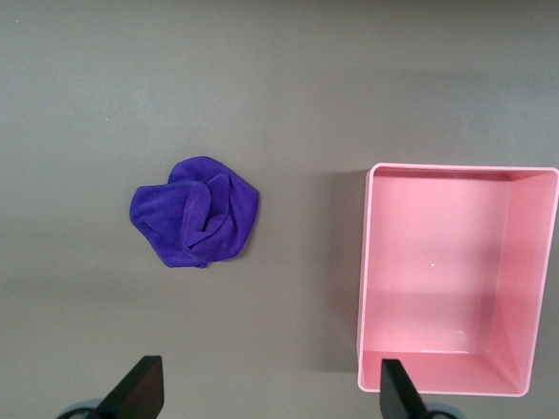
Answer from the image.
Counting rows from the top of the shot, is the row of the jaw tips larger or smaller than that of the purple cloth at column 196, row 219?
larger
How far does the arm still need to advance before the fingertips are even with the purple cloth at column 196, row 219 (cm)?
~39 cm
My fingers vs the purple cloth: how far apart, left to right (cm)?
left: 14 cm
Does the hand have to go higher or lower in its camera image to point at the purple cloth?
up
